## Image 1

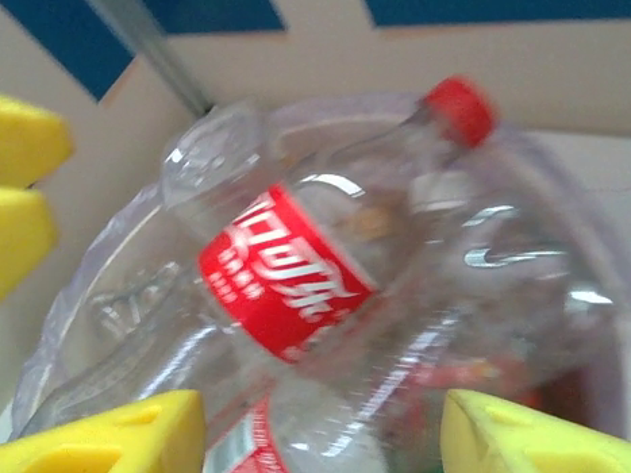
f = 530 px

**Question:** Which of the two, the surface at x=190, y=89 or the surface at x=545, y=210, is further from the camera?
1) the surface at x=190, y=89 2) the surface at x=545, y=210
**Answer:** 1

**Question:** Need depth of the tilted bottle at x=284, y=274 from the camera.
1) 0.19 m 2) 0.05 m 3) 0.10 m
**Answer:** 1

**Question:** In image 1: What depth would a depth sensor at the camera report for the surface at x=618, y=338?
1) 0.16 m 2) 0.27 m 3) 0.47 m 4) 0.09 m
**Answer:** 1

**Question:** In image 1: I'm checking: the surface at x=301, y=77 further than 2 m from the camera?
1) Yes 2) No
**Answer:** 2

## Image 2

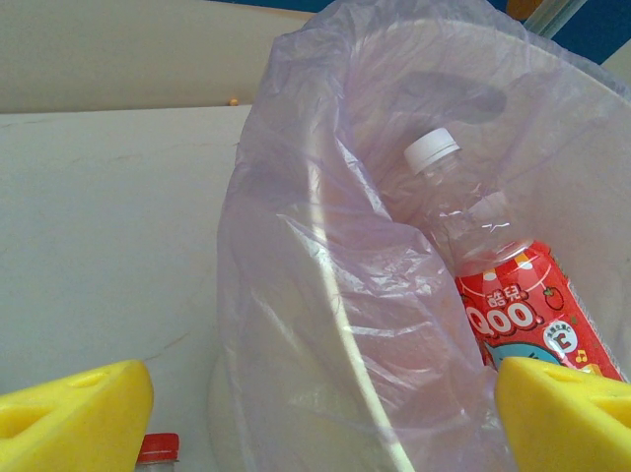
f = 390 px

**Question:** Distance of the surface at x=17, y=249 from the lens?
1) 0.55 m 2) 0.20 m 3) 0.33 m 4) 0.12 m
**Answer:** 3

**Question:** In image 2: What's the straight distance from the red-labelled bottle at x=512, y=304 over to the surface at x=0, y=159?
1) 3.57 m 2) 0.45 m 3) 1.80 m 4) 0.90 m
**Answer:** 2

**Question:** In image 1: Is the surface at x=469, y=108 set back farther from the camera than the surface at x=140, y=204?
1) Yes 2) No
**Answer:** 2

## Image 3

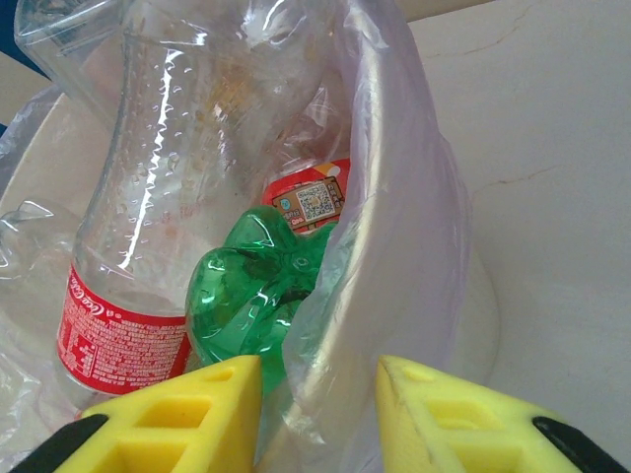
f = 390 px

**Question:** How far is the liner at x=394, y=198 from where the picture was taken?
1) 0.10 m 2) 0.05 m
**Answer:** 1

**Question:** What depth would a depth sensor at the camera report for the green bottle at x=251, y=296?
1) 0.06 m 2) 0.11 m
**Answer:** 2

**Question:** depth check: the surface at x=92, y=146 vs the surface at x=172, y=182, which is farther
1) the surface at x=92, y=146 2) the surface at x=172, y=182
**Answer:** 1

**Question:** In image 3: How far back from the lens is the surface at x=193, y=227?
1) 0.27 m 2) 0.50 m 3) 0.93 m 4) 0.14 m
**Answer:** 4

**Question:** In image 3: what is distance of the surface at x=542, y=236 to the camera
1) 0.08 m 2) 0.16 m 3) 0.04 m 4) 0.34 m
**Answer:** 4

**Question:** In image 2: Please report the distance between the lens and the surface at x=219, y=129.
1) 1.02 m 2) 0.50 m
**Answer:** 2

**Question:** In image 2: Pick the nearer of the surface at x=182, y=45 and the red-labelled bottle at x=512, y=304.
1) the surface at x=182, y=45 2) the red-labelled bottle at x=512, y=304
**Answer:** 2

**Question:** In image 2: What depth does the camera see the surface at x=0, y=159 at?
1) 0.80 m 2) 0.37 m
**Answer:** 2

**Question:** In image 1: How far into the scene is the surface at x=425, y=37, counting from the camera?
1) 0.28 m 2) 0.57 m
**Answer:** 2

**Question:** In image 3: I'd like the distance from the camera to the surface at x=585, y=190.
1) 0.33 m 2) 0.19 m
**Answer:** 1

